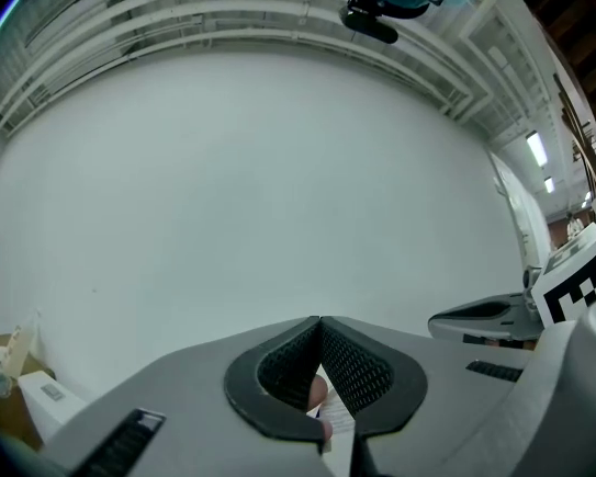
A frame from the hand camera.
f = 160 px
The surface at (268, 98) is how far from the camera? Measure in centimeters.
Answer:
60.0 cm
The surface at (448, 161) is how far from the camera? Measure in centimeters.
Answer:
73.2 cm
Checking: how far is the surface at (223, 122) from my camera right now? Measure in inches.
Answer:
20.7 in
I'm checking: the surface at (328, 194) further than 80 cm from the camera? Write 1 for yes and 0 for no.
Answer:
0
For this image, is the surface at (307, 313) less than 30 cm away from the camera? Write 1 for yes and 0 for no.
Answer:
0
